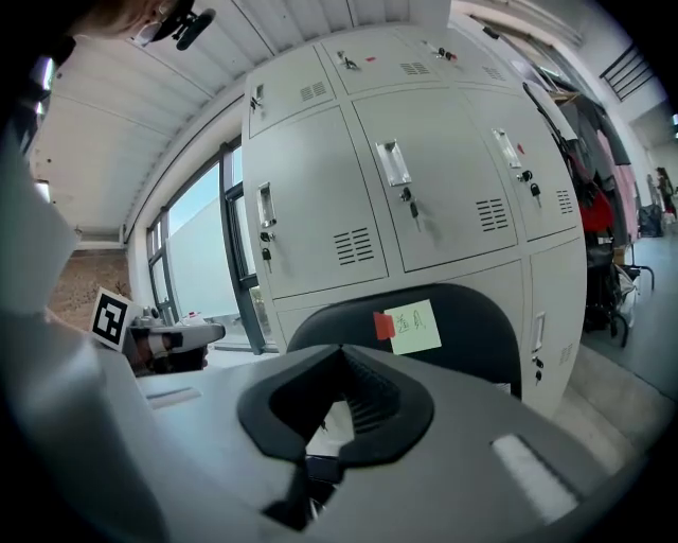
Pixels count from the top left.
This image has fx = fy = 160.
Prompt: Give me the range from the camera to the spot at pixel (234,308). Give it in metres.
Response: Roughly 1.320 metres.

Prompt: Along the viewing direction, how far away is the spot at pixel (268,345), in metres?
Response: It's about 1.290 metres away.

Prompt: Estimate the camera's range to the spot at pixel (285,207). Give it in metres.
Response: It's roughly 0.321 metres from the lens.

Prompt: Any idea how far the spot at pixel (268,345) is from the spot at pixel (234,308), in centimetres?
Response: approx 47.6 centimetres

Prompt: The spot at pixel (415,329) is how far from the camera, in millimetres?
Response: Around 233 millimetres.

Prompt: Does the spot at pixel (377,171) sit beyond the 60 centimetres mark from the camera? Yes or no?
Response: no

